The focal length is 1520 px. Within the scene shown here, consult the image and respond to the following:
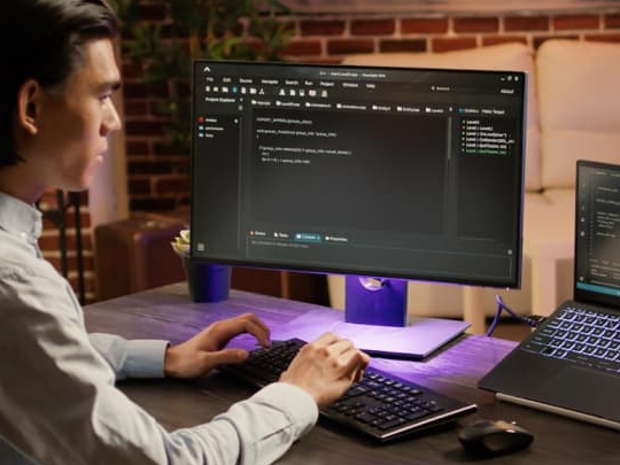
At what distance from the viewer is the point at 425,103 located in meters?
2.48

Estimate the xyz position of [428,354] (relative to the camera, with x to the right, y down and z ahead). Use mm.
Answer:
(193, 198, 2461)

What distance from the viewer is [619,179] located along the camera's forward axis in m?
2.30

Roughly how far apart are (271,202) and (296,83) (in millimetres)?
217

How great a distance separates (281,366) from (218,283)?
53 cm

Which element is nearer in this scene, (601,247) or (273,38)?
(601,247)

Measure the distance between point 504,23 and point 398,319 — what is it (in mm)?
3455

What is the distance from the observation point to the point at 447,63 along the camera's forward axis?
545 centimetres

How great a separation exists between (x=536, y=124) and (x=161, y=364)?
336 centimetres

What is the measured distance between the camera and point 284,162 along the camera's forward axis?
2606 mm

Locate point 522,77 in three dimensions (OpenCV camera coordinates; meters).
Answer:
(0.34, -0.25, 2.40)

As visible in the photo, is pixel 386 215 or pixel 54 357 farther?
pixel 386 215

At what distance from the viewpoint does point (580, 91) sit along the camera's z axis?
5461mm

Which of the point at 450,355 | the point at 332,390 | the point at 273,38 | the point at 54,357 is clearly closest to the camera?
the point at 54,357

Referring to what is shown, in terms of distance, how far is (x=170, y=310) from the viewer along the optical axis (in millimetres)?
2789

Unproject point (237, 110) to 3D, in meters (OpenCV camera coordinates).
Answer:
(-0.12, -0.21, 2.61)

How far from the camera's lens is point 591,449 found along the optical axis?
200 cm

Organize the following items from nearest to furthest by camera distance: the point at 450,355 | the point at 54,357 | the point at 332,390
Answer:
the point at 54,357, the point at 332,390, the point at 450,355

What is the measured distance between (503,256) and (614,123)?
3129 millimetres

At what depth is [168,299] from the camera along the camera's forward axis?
288 centimetres

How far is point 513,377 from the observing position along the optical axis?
2246 millimetres

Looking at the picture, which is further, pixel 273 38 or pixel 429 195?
pixel 273 38

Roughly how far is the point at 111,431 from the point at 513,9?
4373 mm
